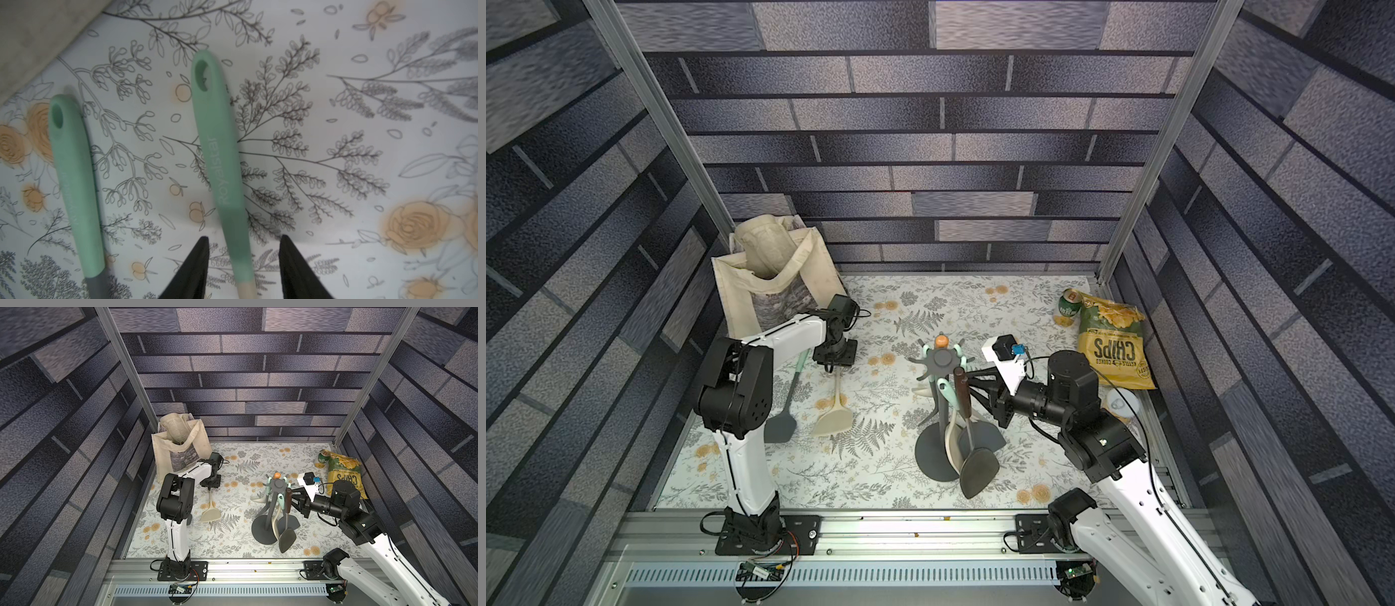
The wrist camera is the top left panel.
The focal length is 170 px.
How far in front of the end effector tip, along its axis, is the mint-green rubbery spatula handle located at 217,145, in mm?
Around 15 millimetres.
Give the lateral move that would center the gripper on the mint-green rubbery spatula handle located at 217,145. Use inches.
0.5 inches to the left.
